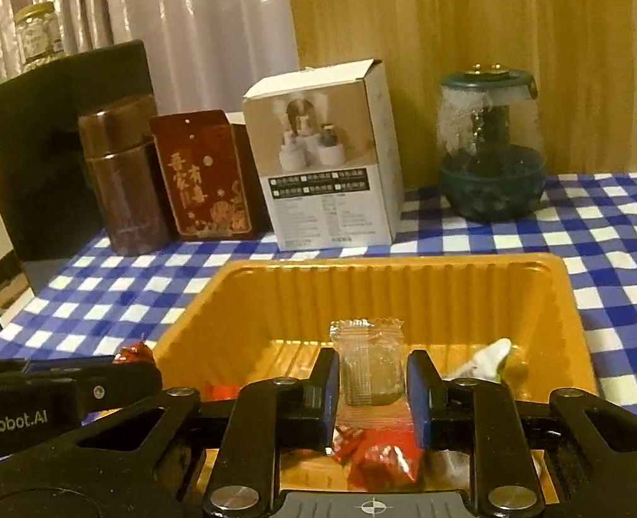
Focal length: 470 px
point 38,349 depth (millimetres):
435
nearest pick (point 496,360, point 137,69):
point 496,360
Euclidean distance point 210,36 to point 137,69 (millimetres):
548
